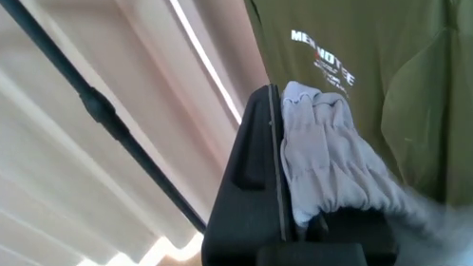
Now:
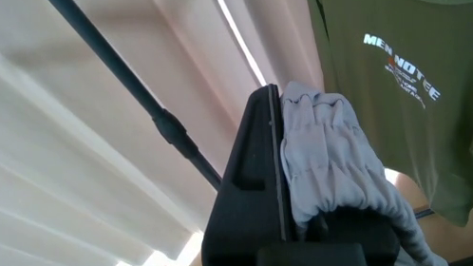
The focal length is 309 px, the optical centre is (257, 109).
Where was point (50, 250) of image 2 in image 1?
[13, 243]
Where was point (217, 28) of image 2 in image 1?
[170, 23]
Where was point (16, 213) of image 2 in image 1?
out of view
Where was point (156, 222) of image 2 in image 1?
[121, 222]
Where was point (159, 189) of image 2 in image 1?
[121, 186]
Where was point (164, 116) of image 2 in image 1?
[90, 93]
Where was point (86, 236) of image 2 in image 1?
[50, 231]
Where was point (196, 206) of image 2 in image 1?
[160, 208]
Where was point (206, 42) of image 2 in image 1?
[162, 37]
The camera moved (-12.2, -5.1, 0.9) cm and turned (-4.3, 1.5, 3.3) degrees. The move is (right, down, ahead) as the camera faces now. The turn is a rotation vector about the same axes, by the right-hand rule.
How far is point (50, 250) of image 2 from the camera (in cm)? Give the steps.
Match in image 1: (13, 243)
Lens distortion: small
Without the rotation = (13, 243) rotated by (4.3, -1.5, -3.3) degrees = (15, 232)
Parallax in x = 15 - 50 = -35 px
Pixels from centre = 15 - 257 = -242 px
Depth = (focal length × move right - pixels from centre × move ahead) / parallax = (309 × (-12.2) - (-242) × 0.9) / (-35) = (-3769.8 - (-217.8)) / (-35) = -3552 / (-35) = 101.5 cm
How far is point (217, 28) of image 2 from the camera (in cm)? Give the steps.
Match in image 1: (170, 23)
Lens distortion: small
Without the rotation = (170, 23) rotated by (4.3, -1.5, -3.3) degrees = (153, 2)
Parallax in x = 153 - 217 = -64 px
Pixels from centre = 153 - 257 = -104 px
Depth = (focal length × move right - pixels from centre × move ahead) / parallax = (309 × (-12.2) - (-104) × 0.9) / (-64) = (-3769.8 - (-93.6)) / (-64) = -3676.2 / (-64) = 57.4 cm
